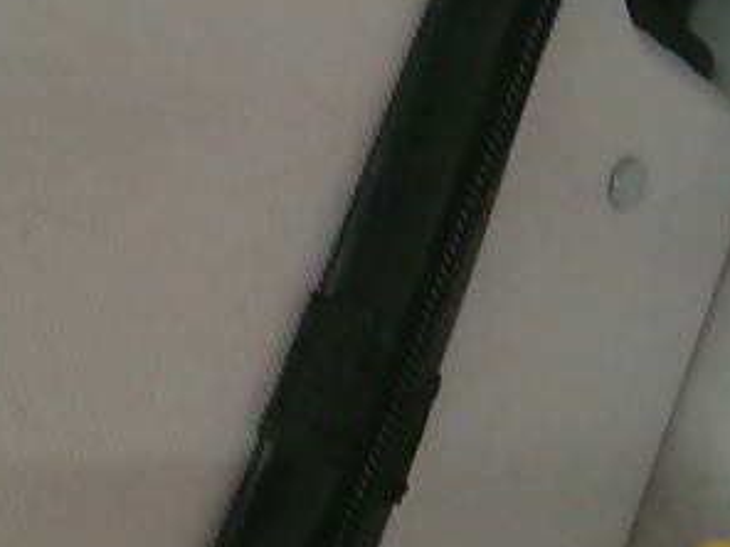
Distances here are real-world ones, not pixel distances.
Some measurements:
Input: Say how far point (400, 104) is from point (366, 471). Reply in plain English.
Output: Looks like 5.7 cm.
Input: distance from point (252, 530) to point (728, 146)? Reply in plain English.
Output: Looks like 13.6 cm.
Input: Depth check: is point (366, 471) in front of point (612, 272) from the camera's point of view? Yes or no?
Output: Yes.
